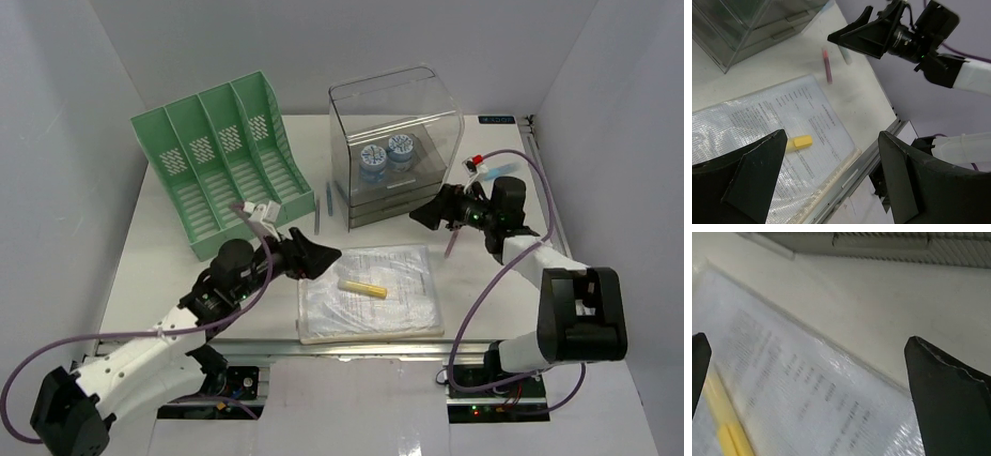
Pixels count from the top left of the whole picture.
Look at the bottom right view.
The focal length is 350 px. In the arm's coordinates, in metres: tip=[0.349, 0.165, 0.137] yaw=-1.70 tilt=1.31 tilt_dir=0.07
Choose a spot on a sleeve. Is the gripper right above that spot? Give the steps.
Sleeve: at (804, 417)
Where the gripper would land: (918, 379)
Gap right in the picture ≈ -0.098 m
Gap up in the picture ≈ -0.022 m
Picture right, in the arm's axes = (cos(yaw), sin(yaw)) = (cos(-1.70), sin(-1.70)) = (-0.129, -0.992)
Picture up, in the arm's axes = (-sin(yaw), cos(yaw)) = (0.992, -0.129)
Move = gap right × picture right + gap up × picture up = -0.098 × (-0.129, -0.992) + (-0.022) × (0.992, -0.129) = (-0.009, 0.100) m
Target = tip + move = (0.349, 0.165) + (-0.009, 0.100) = (0.340, 0.265) m
Length of the move = √((-0.009)² + 0.100²) = 0.100 m
Lined up (within 0.02 m)? 0.100 ≥ 0.02, so no
